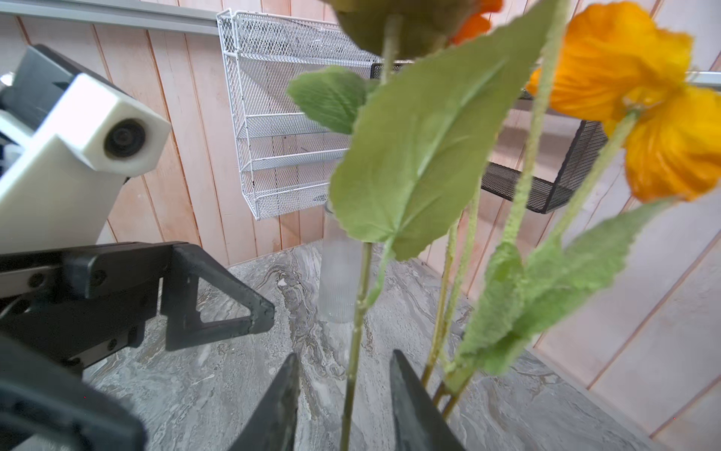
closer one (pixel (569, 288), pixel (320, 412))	Pixel (569, 288)
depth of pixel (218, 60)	45.5cm
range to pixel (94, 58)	37.7cm
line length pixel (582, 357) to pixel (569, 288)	48.4cm
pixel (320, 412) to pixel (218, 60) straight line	55.9cm
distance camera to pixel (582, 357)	39.1cm
